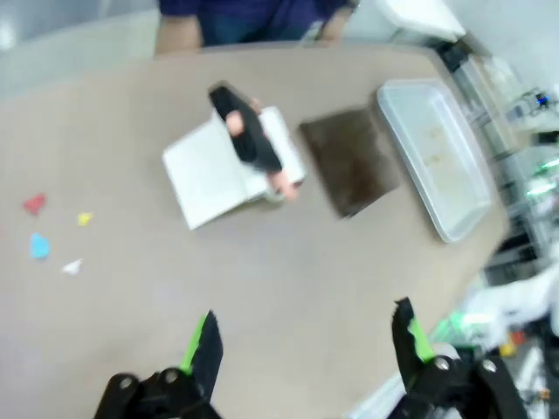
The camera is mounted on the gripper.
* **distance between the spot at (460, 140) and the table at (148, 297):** 808 mm
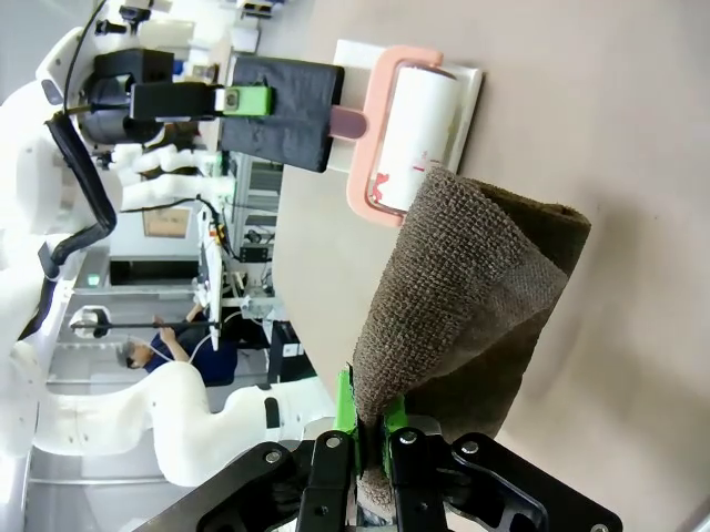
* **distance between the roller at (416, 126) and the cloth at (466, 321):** 193 mm
